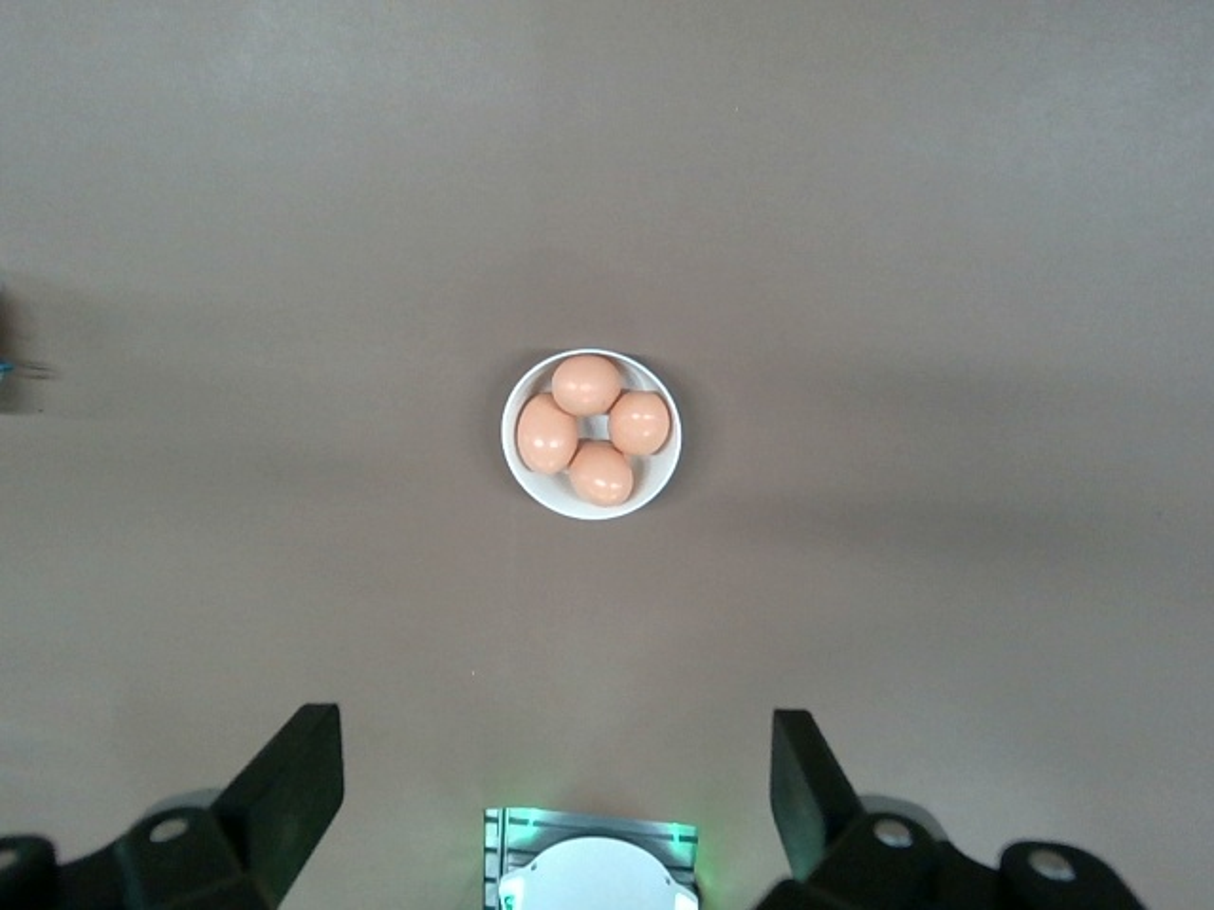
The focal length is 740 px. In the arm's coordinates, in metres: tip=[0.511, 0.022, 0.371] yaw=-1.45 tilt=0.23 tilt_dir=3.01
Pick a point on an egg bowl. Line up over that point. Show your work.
Egg bowl: pixel (551, 491)
Going straight down, the gripper lands at: (619, 378)
Gap right in the image ≈ -0.048 m
Gap up in the image ≈ -0.081 m
Image right, in the arm's axes = (cos(yaw), sin(yaw)) = (cos(-1.45), sin(-1.45)) = (0.121, -0.993)
Image up, in the arm's axes = (-sin(yaw), cos(yaw)) = (0.993, 0.121)
Move = gap right · image right + gap up · image up = -0.048 · (0.121, -0.993) + (-0.081) · (0.993, 0.121) = (-0.086, 0.038) m
Target = tip + move = (0.511, 0.022) + (-0.086, 0.038) = (0.425, 0.060) m
Distance to move = √((-0.086)² + 0.038²) = 0.094 m
Lined up to begin with (within 0.02 m)? 0.094 ≥ 0.02, so no
